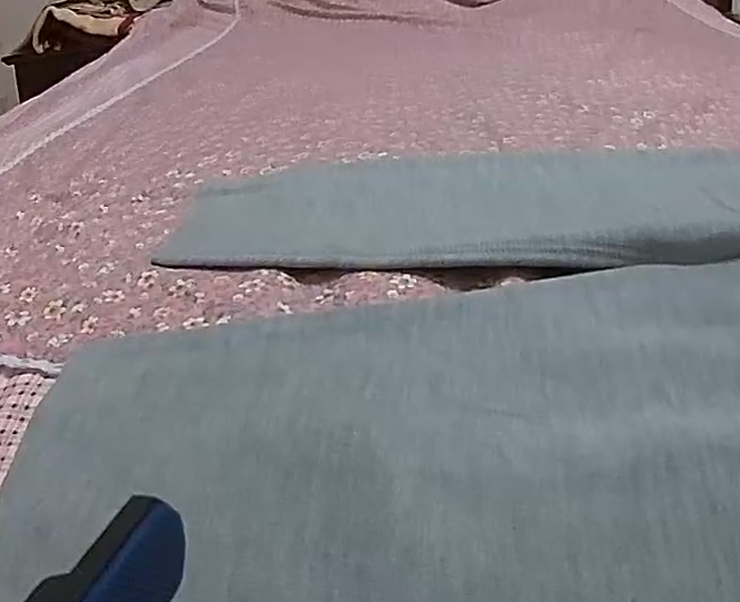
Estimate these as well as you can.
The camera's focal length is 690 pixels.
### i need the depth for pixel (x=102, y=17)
Approx. 187.8 cm

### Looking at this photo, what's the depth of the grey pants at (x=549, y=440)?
Approx. 22.2 cm

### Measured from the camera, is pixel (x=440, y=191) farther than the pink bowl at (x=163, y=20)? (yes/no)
Not found

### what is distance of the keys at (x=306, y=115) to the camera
Not visible

